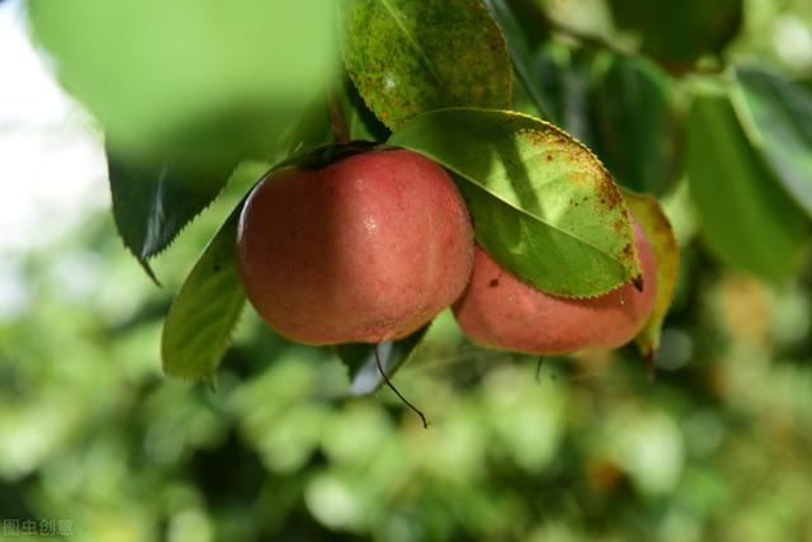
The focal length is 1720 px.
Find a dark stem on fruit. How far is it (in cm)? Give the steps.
Position in the image: (395, 390)
Edges: (372, 345), (426, 428)
Size in the image = √((426 - 372)² + (428 - 345)²) = 99 px
Actual size ≈ 2.6 cm
Distance from the camera = focal length · actual size / size in the image = 1720 · 2.6 / 99 = 45.2 cm
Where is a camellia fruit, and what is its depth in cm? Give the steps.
Position in the image: (354, 249)
Edges: (240, 269), (468, 226)
Size in the image = √((468 - 240)² + (269 - 226)²) = 232 px
Actual size ≈ 5.2 cm
Distance from the camera = focal length · actual size / size in the image = 1720 · 5.2 / 232 = 38.6 cm
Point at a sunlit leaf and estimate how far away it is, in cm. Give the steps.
Position in the image: (532, 198)
Edges: (425, 114), (631, 279)
Size in the image = √((631 - 425)² + (279 - 114)²) = 264 px
Actual size ≈ 6.1 cm
Distance from the camera = focal length · actual size / size in the image = 1720 · 6.1 / 264 = 39.7 cm
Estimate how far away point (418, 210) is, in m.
0.38
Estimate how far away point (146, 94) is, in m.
0.23
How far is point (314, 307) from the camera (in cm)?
38.2
